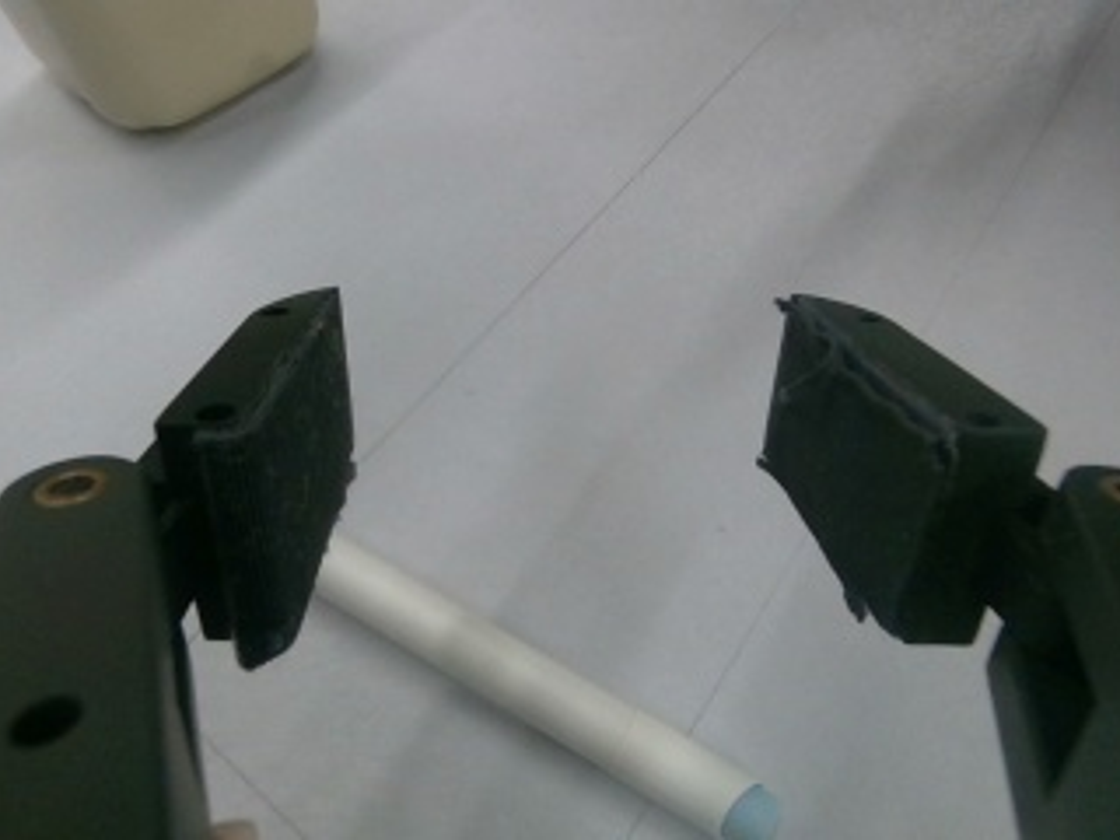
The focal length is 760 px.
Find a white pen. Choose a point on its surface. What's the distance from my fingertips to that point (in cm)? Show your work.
Where the fingertips would meet: pixel (544, 387), depth ~ 10.8 cm
White pen: pixel (523, 687), depth ~ 14.2 cm
Forward = object depth - fingertip depth = 14.2 - 10.8 = 3.4 cm
Right of the fingertips ~ -0.2 cm
Down from the fingertips ~ 5.5 cm
Total distance = sqrt(forward**2 + right**2 + down**2) = sqrt(3.4**2 + (-0.2)**2 + 5.5**2) = 6.5 cm
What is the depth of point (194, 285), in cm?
20.8
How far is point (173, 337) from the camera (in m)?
0.199
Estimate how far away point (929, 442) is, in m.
0.079
